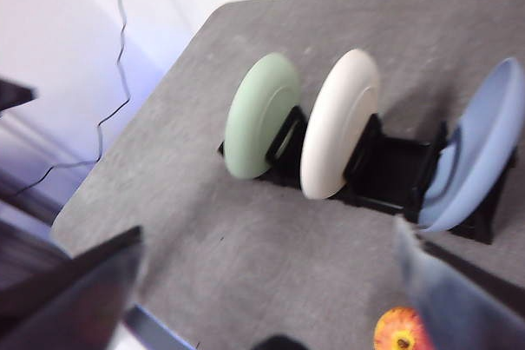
Where would you grab the plate near (346,102), its left or right side, to pull it in toward the middle of the image?
1) left 2) right
1) left
Does a leftward nudge carry the apple near (403,348) away from the centre or toward the centre of the image?
1) toward the centre 2) away from the centre
1) toward the centre
If this photo were printed mirror-reversed across a two-page spread, which page would the plate near (346,102) be on, left or right?
1) left 2) right
1) left
In normalised coordinates running from -1 at the left edge to +1 at the right edge, is the apple near (403,348)'s horizontal coordinate positive or negative?
1) positive 2) negative
1) positive
